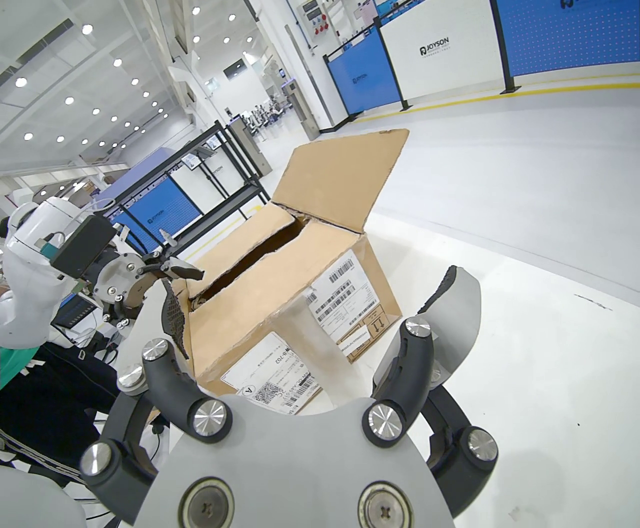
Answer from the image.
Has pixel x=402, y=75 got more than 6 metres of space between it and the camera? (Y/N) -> N
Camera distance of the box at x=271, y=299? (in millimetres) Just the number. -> 266
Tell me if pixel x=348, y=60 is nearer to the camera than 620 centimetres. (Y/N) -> Y
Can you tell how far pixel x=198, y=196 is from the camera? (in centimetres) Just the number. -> 350.6
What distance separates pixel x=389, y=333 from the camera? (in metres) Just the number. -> 0.337
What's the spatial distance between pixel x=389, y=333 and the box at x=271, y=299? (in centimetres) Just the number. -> 18.2
